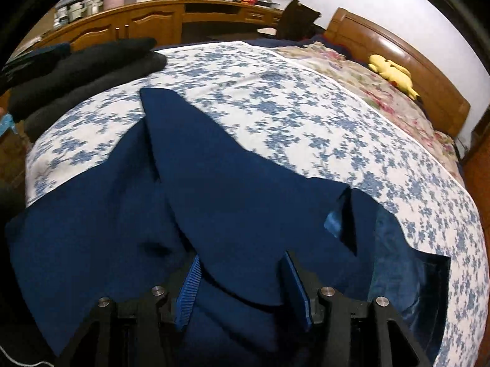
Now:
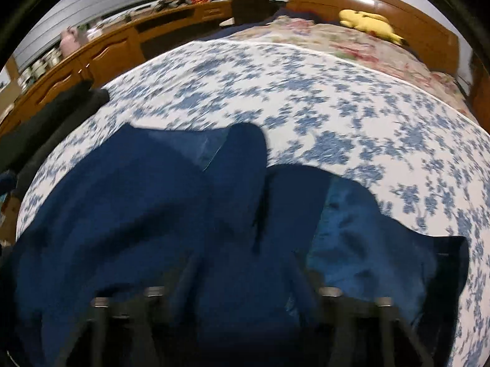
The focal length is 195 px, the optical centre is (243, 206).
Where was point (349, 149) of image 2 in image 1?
[381, 188]
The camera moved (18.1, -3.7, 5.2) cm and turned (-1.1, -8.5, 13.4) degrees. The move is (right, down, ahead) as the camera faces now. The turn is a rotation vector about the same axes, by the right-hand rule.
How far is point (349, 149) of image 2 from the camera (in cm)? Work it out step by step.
Same point in image 1: (381, 188)
Lens distortion: too large to triangulate
Depth ~ 26.2 cm
